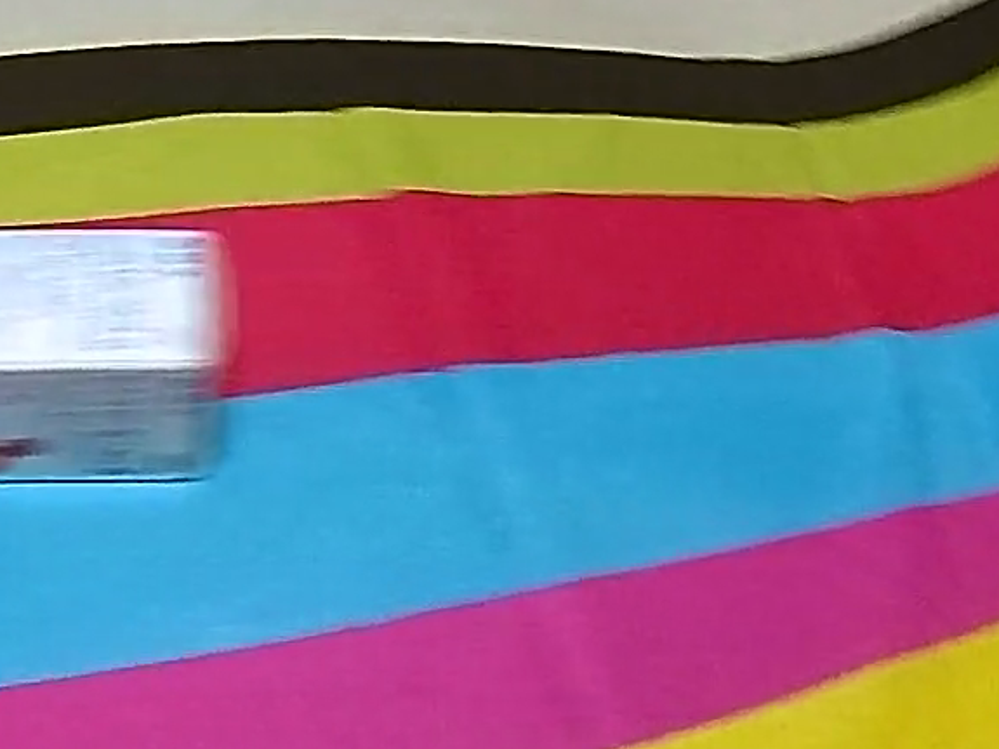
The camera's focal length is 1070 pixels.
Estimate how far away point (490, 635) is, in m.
0.233
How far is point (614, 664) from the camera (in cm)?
23.6
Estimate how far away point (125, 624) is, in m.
0.215
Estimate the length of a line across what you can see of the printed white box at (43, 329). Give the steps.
Physical size ≈ 5.3 cm
Edges: (43, 231), (43, 482)
Size in pixels = 482 − 231 = 251 px
